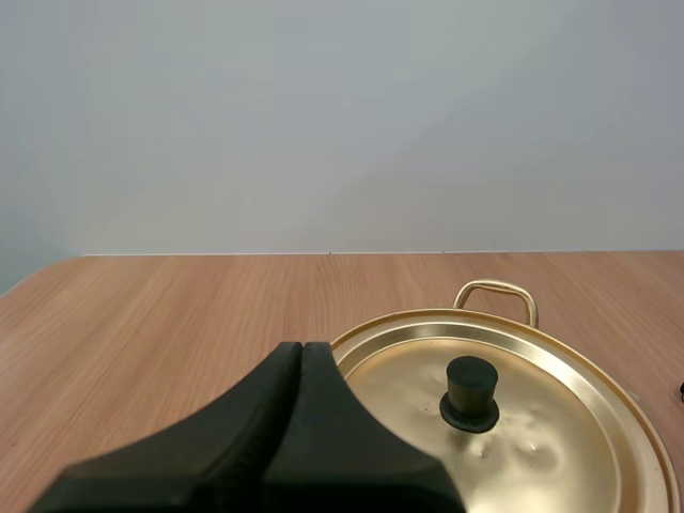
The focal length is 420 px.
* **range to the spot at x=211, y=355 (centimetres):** 34.5
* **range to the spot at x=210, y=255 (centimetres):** 50.2
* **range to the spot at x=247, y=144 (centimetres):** 44.3
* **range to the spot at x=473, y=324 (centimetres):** 26.0
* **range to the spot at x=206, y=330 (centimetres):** 37.5
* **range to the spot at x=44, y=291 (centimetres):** 43.4
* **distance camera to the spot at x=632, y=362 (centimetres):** 33.4
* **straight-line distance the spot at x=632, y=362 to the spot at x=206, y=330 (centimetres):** 36.1
